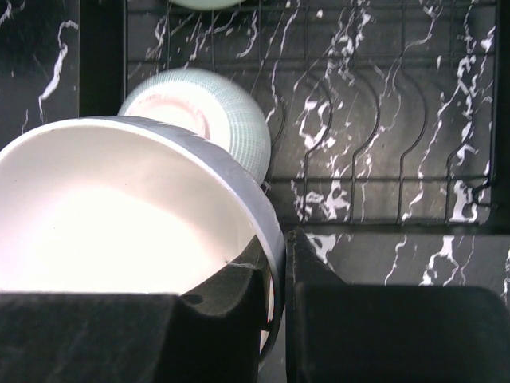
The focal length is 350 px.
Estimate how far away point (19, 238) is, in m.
0.137
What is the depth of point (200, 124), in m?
0.204
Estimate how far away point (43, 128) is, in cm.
10.7
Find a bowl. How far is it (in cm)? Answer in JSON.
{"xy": [190, 99], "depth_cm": 20.6}
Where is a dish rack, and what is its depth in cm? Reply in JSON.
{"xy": [392, 84], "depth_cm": 27.7}
